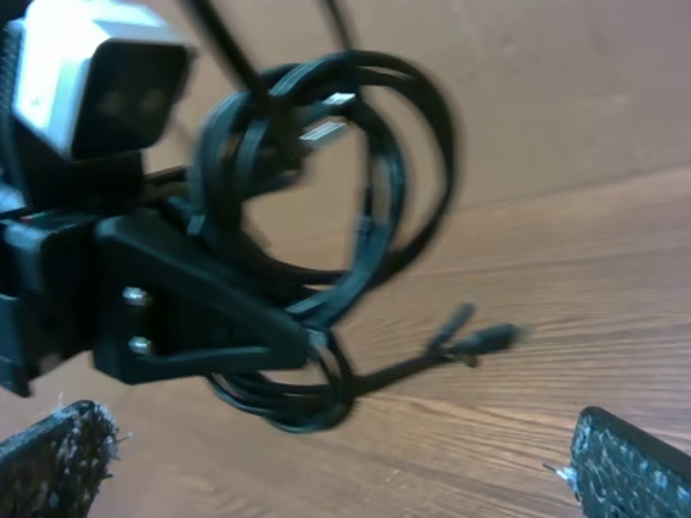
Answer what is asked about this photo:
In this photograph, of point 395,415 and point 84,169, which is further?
point 395,415

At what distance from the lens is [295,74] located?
0.15 m

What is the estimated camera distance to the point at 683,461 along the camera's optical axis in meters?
0.07

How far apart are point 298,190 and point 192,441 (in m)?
0.52

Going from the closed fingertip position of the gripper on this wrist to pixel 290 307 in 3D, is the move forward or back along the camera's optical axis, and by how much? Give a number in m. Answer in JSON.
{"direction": "forward", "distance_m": 0.067}

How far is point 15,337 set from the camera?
0.15m

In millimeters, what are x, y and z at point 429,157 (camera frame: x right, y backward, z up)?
(137, -756, 165)

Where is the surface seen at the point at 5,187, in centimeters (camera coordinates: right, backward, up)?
(-13.3, -18.2, 2.8)

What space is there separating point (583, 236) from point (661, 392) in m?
0.24

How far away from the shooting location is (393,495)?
43.9 centimetres

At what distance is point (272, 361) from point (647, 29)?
0.57m

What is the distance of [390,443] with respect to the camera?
488 mm

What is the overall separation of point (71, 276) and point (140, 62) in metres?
0.07

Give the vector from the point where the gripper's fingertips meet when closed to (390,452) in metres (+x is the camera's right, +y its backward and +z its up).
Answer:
(0.046, -0.384, -0.165)

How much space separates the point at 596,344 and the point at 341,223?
1.970 ft

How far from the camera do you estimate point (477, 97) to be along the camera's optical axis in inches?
25.66

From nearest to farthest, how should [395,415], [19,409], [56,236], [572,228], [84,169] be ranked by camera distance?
[56,236], [84,169], [395,415], [572,228], [19,409]

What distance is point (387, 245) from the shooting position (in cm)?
15.6

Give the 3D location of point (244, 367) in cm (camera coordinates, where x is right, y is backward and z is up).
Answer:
(-3.6, -16.8, -3.9)

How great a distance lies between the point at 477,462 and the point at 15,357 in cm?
38.0

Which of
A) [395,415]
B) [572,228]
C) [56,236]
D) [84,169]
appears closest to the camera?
[56,236]

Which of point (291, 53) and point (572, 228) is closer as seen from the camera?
point (572, 228)

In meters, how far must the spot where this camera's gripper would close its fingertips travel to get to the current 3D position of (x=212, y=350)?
0.09

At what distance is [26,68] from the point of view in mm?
145

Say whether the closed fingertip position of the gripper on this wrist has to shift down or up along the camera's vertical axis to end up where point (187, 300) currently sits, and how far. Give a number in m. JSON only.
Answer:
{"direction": "up", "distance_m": 0.020}

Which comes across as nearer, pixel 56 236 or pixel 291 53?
pixel 56 236

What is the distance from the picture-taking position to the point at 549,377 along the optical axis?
44.6cm
